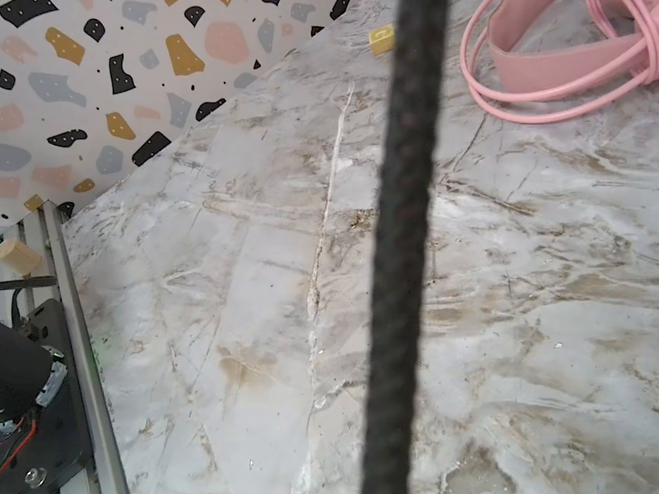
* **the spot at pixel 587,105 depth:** 0.338 m
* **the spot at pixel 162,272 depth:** 0.441 m
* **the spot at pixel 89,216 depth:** 0.568 m
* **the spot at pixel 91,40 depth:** 0.588 m
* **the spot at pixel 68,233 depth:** 0.560 m
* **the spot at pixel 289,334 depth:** 0.332 m
